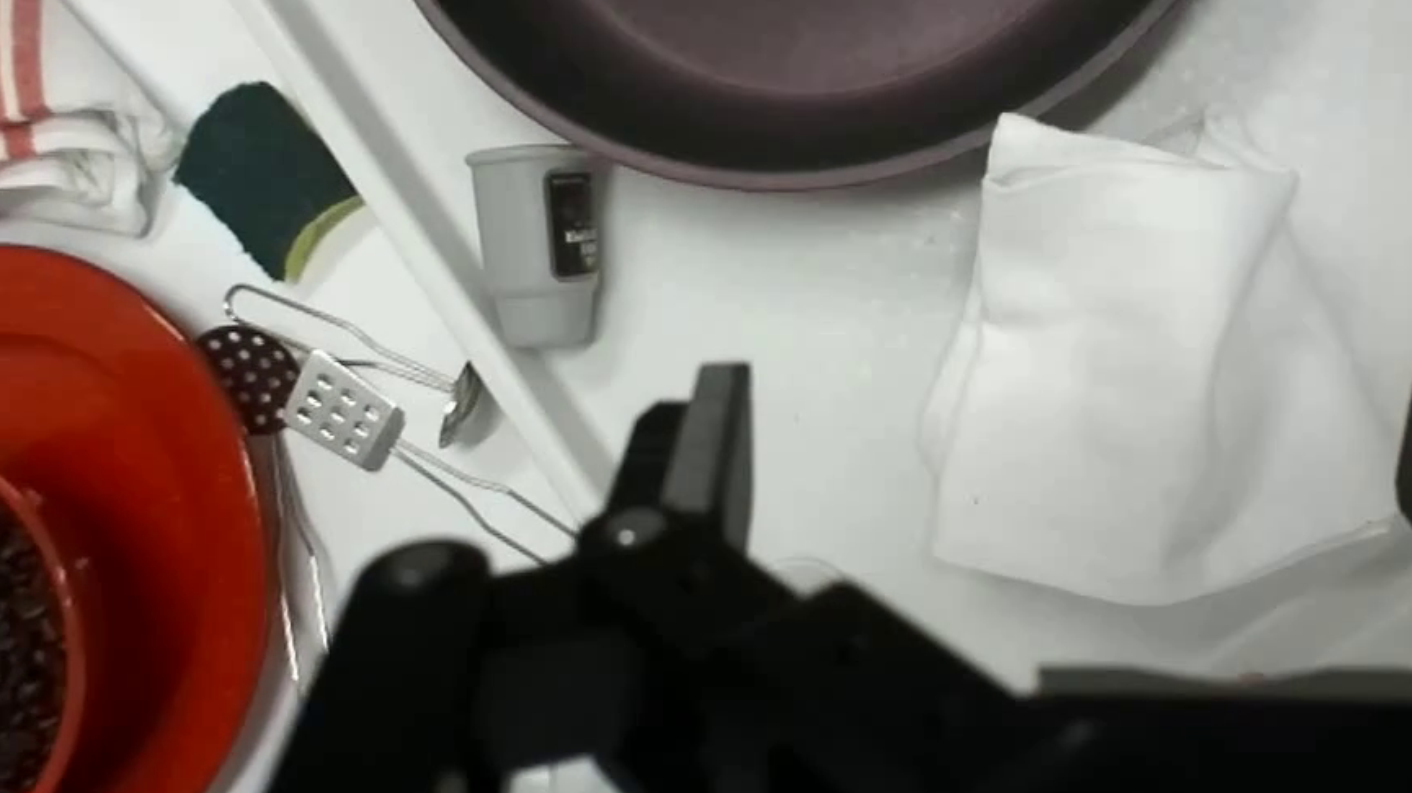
Would a computed width ratio of the white cloth at (1130, 382) over the grey cup above one be a mistake?
A. no
B. yes
Answer: A
Would the red plate at (126, 416) be cut away before the middle if you cropped the photo bit by bit from its right side?
A. yes
B. no
Answer: B
Comparing the white cloth at (1130, 382) with the grey cup, is it an error to call the white cloth at (1130, 382) the smaller one?
A. yes
B. no
Answer: A
Would a small pan to the right move the white cloth at (1130, 382) closer to the edge of the picture?
A. no
B. yes
Answer: A
